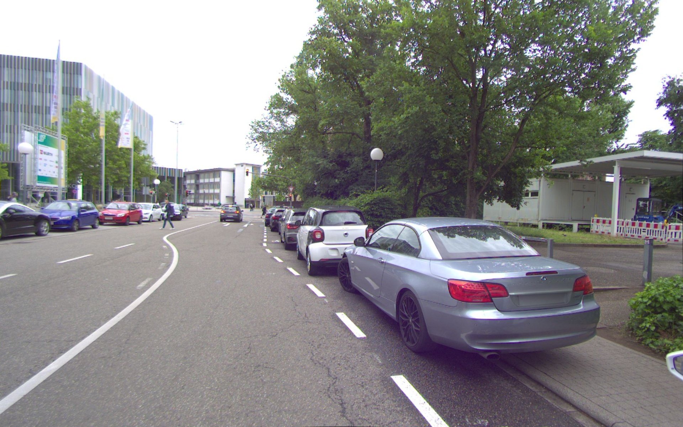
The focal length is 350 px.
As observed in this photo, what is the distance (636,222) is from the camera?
20.2 m

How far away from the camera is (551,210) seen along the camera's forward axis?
26.3 m

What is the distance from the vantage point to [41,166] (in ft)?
67.4

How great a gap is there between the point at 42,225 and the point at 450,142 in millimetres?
17615

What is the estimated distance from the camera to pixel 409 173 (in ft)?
58.4

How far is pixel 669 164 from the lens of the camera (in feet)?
70.8

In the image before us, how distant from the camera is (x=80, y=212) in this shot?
56.8 ft

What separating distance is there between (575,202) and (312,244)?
26426 millimetres

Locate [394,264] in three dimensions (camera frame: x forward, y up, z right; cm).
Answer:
(432, -57, 62)

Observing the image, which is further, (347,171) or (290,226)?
(347,171)

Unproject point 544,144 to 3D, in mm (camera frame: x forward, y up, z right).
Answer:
(14073, 2755, 8034)

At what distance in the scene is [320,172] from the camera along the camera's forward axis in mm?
21261

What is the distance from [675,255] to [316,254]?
1324cm

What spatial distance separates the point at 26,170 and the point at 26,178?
0.35 meters

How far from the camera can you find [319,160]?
18641 millimetres

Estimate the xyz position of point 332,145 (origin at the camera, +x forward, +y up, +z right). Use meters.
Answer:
(20.03, 3.88, -0.65)

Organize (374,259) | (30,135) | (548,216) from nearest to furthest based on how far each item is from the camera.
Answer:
1. (374,259)
2. (30,135)
3. (548,216)

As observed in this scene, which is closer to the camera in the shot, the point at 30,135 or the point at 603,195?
the point at 30,135

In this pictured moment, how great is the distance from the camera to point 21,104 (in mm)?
69472

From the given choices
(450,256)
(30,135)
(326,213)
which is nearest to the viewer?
(450,256)

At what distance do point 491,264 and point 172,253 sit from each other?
28.9 feet

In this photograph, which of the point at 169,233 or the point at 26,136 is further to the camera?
the point at 26,136

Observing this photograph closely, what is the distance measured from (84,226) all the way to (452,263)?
64.8ft
